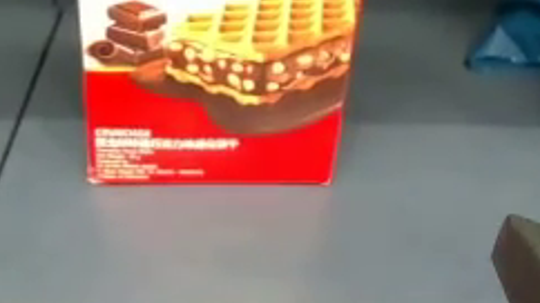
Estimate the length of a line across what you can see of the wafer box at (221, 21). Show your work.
Real size ≈ 10.8 cm
Edge pixels: (81, 21), (360, 21)
Apparent size = 360 - 81 = 279 px
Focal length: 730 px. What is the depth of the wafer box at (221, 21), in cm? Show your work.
Distance = focal length × real size / apparent size = 730 × 10.8 / 279 = 28.3 cm
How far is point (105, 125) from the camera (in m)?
0.297
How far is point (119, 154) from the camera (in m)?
0.306
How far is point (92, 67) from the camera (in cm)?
28.0
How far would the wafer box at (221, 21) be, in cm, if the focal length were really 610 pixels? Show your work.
Distance = focal length × real size / apparent size = 610 × 10.8 / 279 = 23.6 cm
